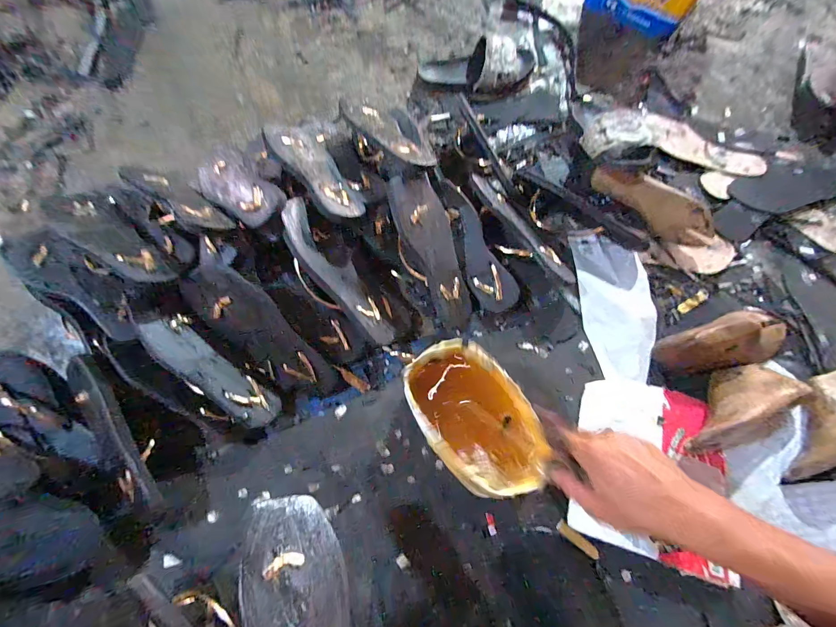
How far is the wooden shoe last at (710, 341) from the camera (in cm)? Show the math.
Edges: (651, 354), (786, 330)
True size ≈ 20.8 cm
Size in the image = √((786 - 651)² + (354 - 330)²) = 137 px
Focal length ≈ 360 px
Distance = focal length · true size / size in the image = 360 · 20.8 / 137 = 54.7 cm
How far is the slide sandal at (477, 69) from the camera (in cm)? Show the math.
Edges: (417, 76), (534, 58)
True size ≈ 25.6 cm
Size in the image = √((534 - 417)² + (76 - 58)²) = 118 px
Distance = focal length · true size / size in the image = 360 · 25.6 / 118 = 78.1 cm
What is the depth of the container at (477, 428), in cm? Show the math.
Edges: (430, 346), (528, 493)
True size ≈ 22.6 cm
Size in the image = √((528 - 430)² + (493 - 346)²) = 177 px
Distance = focal length · true size / size in the image = 360 · 22.6 / 177 = 46.0 cm
